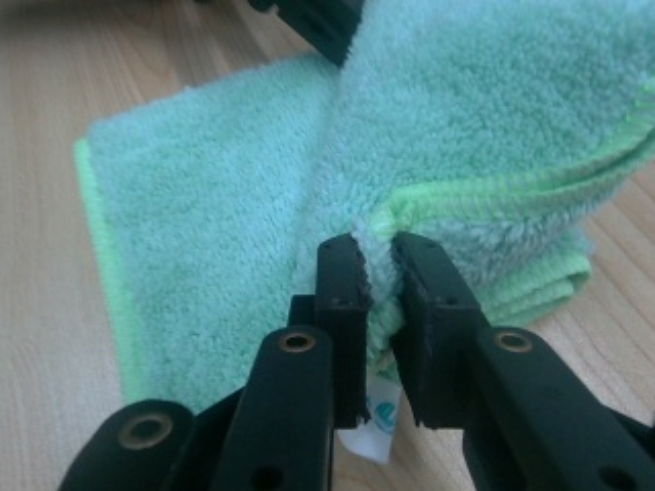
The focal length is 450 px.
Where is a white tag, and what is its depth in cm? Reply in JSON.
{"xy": [365, 440], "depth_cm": 9.9}
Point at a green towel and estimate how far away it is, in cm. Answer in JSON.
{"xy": [498, 105], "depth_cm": 9.5}
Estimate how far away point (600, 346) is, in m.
0.119
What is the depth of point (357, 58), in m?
0.126
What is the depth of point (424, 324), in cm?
7.2
